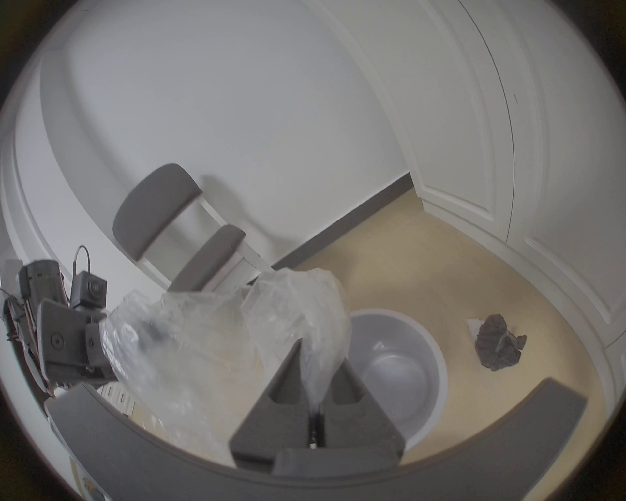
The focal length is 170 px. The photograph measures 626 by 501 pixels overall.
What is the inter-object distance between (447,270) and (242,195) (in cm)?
83.6

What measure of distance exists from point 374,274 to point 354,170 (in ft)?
1.561

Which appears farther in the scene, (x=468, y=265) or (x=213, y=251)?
(x=468, y=265)

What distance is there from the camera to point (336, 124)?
60.3 cm

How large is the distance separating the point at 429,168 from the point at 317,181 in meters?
0.456

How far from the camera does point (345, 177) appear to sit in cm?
73.1

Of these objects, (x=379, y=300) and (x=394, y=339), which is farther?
(x=379, y=300)

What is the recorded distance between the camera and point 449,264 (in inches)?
17.58

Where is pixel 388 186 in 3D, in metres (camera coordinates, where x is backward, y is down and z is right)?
(-0.780, -0.332, 0.382)

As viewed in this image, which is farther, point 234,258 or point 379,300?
point 379,300

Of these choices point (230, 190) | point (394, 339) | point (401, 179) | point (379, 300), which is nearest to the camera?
point (394, 339)

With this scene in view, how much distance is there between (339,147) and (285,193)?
12.50 inches

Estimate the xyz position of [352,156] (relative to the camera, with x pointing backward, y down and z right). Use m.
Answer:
(-0.685, -0.427, 0.178)

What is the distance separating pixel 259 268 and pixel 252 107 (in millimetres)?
632

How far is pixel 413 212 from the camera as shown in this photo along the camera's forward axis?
691 millimetres

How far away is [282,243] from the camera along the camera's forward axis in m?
0.852

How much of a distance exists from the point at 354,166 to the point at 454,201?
45.1 cm

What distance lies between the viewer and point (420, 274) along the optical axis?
0.492 metres

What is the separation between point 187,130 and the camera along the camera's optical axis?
49.7cm

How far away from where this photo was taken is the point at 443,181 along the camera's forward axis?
1.355ft

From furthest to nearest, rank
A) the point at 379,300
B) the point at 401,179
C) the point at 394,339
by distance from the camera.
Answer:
the point at 401,179 → the point at 379,300 → the point at 394,339

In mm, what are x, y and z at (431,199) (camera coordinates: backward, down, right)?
(-531, -194, 438)

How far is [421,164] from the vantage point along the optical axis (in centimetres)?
46.2
